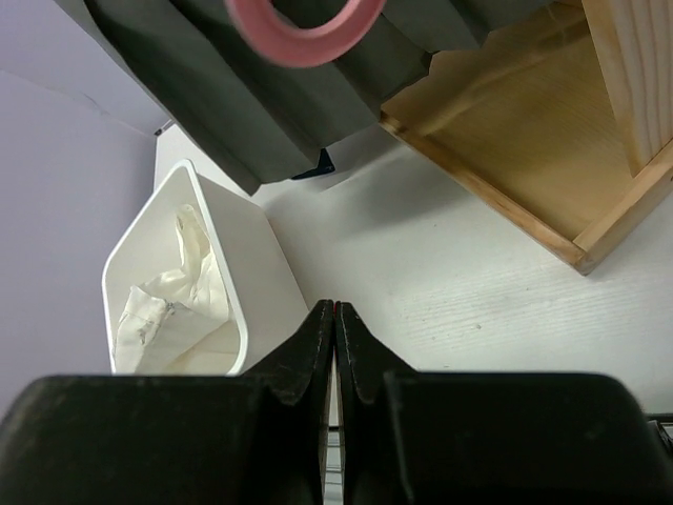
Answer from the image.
Query: What distance separates pixel (x=411, y=182) from the camera? No need to be exact. Answer in a sentence.
Result: The distance from the camera to pixel (x=411, y=182) comes out to 54cm.
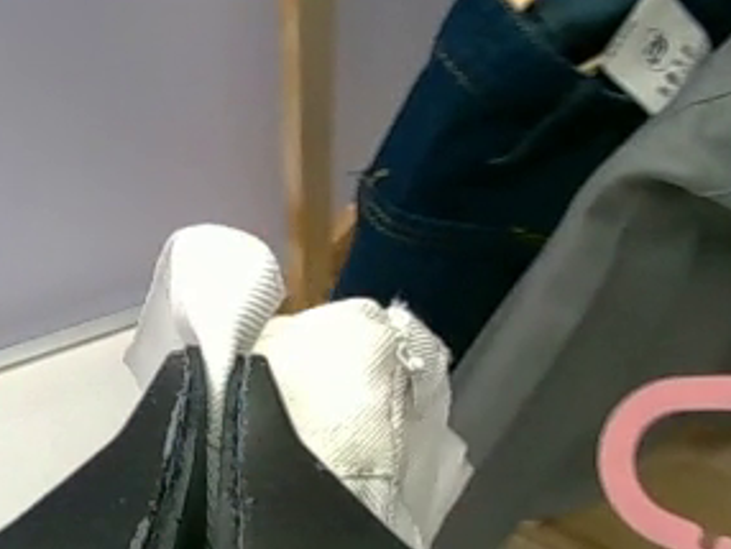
Query: What distance separates pixel (x=397, y=146) from the camera? No need to be exact. Answer in a sentence.
Result: The distance from the camera to pixel (x=397, y=146) comes out to 49cm.
